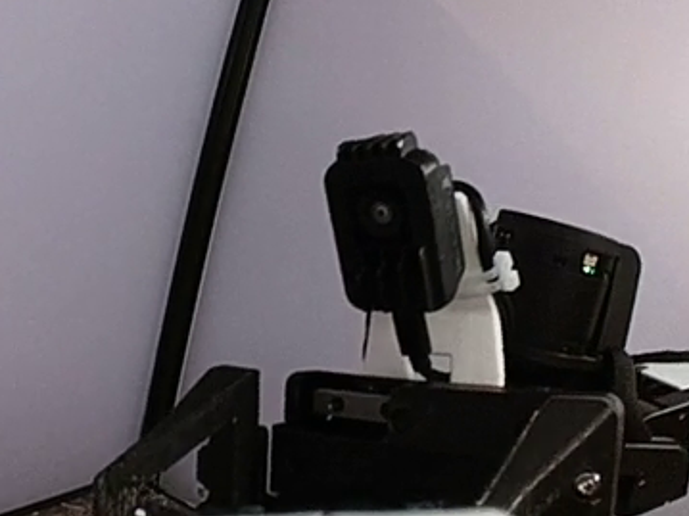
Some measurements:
In camera coordinates, the surface at (505, 401) has a depth of 7.3 inches.
In camera coordinates, the surface at (415, 154) has a depth of 7.5 inches.
In camera coordinates, the surface at (665, 284) has a depth of 26.4 inches.
In camera coordinates, the surface at (507, 31) has a depth of 29.2 inches.
In camera coordinates, the surface at (81, 428) has a depth of 32.0 inches.
In camera coordinates, the surface at (135, 296) has a depth of 33.5 inches.
From where the picture was taken, the surface at (365, 58) is about 32.3 inches away.
